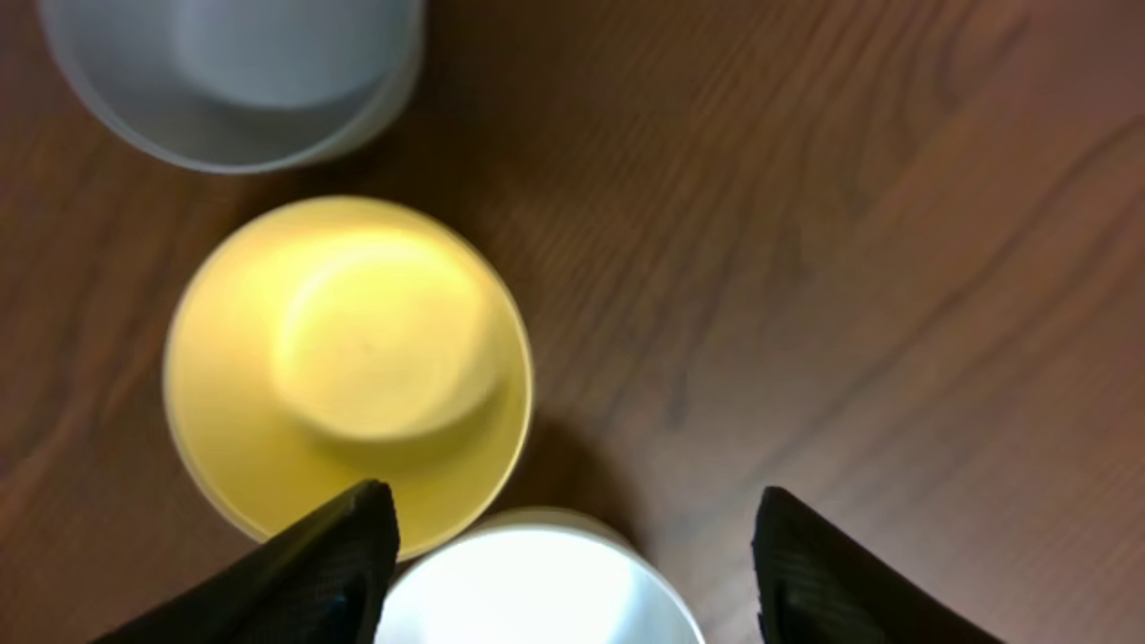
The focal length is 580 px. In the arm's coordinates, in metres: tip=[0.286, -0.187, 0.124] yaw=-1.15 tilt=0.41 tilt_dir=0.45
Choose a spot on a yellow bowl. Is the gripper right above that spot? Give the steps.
Yellow bowl: at (347, 367)
Where the gripper would land: (574, 400)
Error right in the picture ≈ -0.090 m
Error up in the picture ≈ 0.013 m
Picture right, in the arm's axes = (cos(yaw), sin(yaw)) = (cos(-1.15), sin(-1.15)) = (0.408, -0.913)
Picture up, in the arm's axes = (-sin(yaw), cos(yaw)) = (0.913, 0.408)
Move = error right × picture right + error up × picture up = -0.090 × (0.408, -0.913) + 0.013 × (0.913, 0.408) = (-0.025, 0.087) m
Goal = tip + move = (0.286, -0.187) + (-0.025, 0.087) = (0.261, -0.100) m
Distance to move = √((-0.025)² + 0.087²) = 0.091 m
Lined up (within 0.02 m)? 0.091 ≥ 0.02, so no
